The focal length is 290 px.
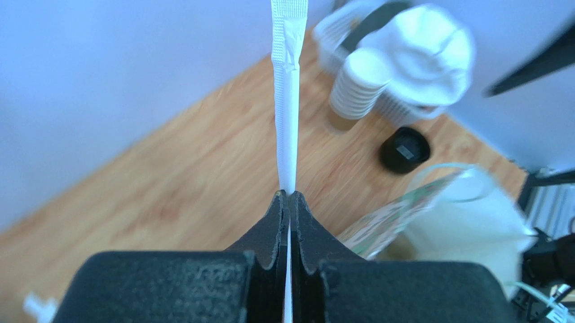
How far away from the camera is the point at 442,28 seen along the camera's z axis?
620 mm

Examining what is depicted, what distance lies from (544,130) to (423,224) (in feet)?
1.672

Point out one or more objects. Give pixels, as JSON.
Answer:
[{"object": "straw", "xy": [287, 128]}]

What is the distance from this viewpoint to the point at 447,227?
436 mm

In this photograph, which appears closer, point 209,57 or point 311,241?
point 311,241

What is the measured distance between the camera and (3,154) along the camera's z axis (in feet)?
1.264

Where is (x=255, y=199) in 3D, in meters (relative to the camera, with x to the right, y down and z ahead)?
(-0.070, 0.069, 0.574)

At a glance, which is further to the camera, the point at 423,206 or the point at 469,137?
the point at 469,137

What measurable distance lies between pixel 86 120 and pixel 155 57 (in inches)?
5.72

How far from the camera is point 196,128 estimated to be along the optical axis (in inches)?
24.44

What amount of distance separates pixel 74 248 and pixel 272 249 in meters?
0.539

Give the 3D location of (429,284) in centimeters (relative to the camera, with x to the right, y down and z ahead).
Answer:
(1.5, 1.3, 3.1)

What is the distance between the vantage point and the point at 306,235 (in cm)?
9.0

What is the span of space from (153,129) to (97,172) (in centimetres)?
13.1

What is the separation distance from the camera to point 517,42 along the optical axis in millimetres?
638

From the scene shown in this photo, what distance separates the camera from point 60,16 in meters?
0.328

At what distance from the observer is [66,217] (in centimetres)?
49.0

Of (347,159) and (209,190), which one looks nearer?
(209,190)
